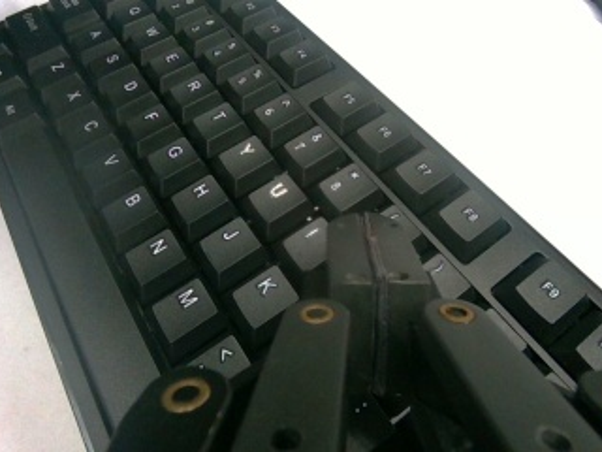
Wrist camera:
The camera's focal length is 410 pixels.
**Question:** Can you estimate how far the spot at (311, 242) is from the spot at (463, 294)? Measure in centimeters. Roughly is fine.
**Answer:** approx. 4 centimeters

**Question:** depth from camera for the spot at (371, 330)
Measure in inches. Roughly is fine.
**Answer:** approx. 3 inches

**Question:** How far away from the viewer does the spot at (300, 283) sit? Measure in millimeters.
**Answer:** approx. 111 millimeters

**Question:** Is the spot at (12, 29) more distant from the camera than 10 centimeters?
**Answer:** yes

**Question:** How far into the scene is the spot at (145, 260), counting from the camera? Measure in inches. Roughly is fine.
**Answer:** approx. 5 inches

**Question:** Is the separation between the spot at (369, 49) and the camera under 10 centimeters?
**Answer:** no

